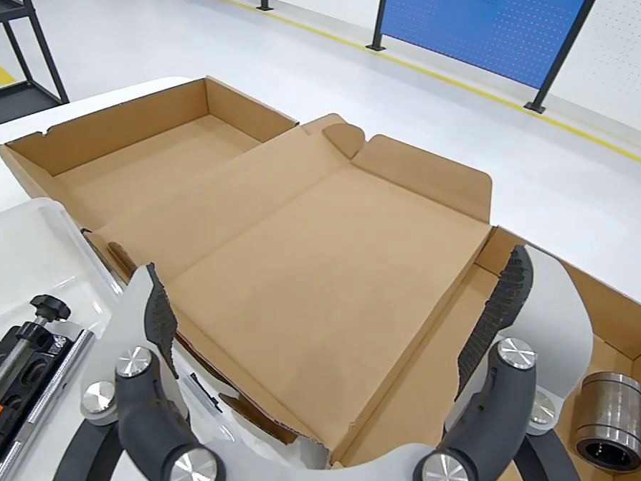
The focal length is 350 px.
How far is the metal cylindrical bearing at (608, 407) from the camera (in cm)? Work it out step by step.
True size ≈ 8.2 cm
Opposite edges: (607, 470), (609, 371)
Size in pixels = √((609 − 607)² + (470 − 371)²) = 99 px
Distance from the camera = focal length × true size / size in pixels = 350 × 8.2 / 99 = 29.0 cm
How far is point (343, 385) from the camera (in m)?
0.260
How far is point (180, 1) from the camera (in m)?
3.353
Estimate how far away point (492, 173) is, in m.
1.805
